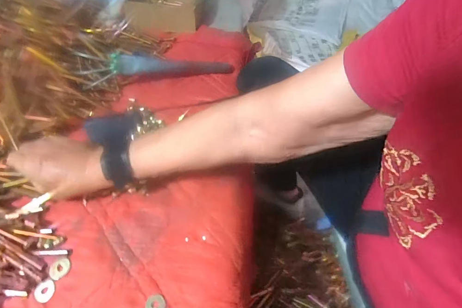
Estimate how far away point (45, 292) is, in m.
0.325
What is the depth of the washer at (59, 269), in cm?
34.0
